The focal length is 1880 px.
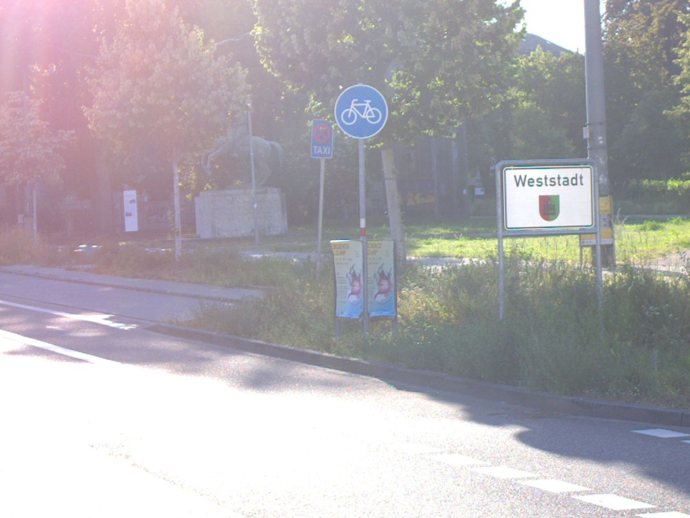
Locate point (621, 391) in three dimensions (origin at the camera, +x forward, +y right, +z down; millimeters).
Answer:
(15361, 2255, 1073)

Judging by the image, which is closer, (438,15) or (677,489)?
(677,489)

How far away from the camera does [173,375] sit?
1951 centimetres

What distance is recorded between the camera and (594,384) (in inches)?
602

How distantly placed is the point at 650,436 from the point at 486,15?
1520 centimetres

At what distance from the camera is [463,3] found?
2766cm

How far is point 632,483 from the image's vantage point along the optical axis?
11.2 metres

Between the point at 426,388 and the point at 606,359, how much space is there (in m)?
2.79

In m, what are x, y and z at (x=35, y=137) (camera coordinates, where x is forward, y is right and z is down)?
(57.87, -9.47, -3.69)

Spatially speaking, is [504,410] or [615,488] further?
[504,410]

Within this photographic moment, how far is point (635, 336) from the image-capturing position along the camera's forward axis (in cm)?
1832

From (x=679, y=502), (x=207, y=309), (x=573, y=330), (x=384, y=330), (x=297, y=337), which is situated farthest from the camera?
(x=207, y=309)

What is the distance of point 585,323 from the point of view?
17.6 m

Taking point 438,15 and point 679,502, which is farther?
point 438,15

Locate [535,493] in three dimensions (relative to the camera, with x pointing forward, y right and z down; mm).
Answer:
(10655, 1078, 1318)

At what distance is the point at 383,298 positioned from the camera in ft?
67.9

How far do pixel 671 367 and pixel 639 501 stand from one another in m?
4.88

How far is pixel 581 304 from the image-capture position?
64.6 ft

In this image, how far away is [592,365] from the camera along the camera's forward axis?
50.3ft

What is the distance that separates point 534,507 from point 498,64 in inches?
719

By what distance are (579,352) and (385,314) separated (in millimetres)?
5558

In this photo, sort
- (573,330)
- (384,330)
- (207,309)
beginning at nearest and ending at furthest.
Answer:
1. (573,330)
2. (384,330)
3. (207,309)

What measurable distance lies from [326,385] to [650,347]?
3.29 meters
